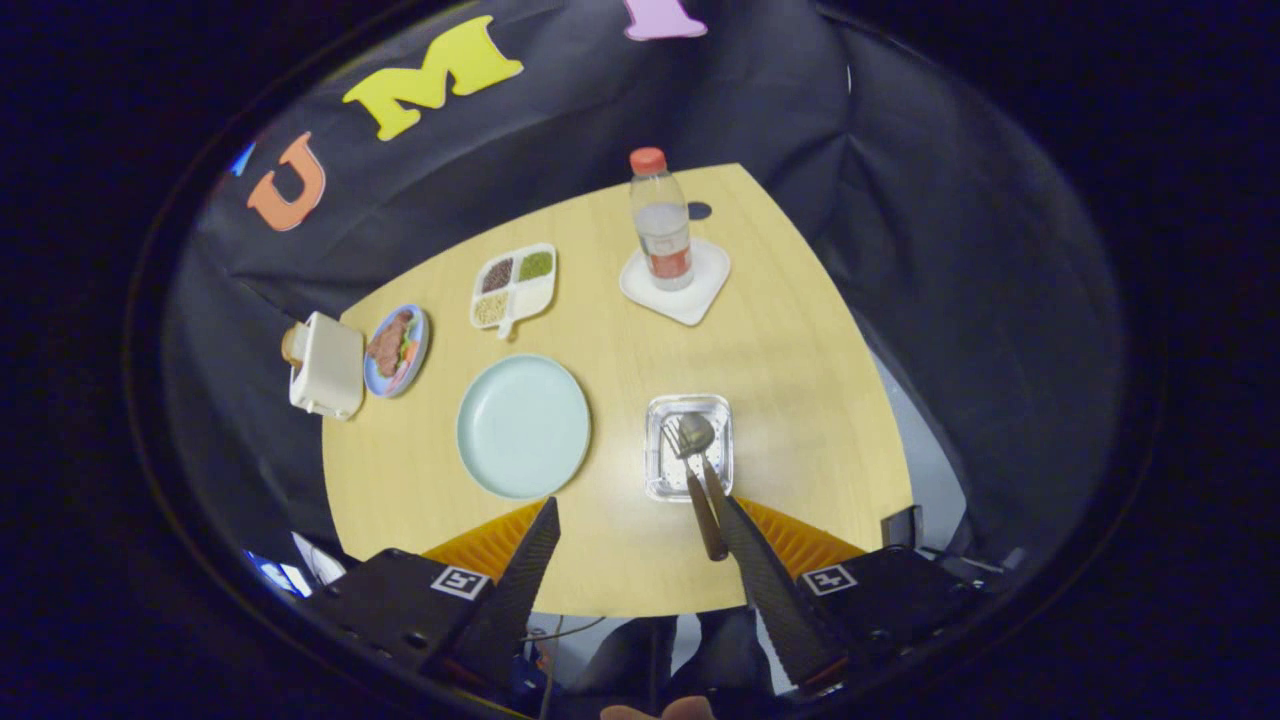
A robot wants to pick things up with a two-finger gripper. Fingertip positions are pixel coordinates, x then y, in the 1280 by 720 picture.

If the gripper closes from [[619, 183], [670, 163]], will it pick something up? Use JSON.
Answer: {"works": true}

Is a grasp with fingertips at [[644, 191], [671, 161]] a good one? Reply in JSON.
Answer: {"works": true}

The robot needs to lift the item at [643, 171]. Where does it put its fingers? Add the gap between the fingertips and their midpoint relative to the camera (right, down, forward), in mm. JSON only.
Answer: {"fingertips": [[627, 169], [687, 176]], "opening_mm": 69, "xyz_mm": [6, -210, 253]}

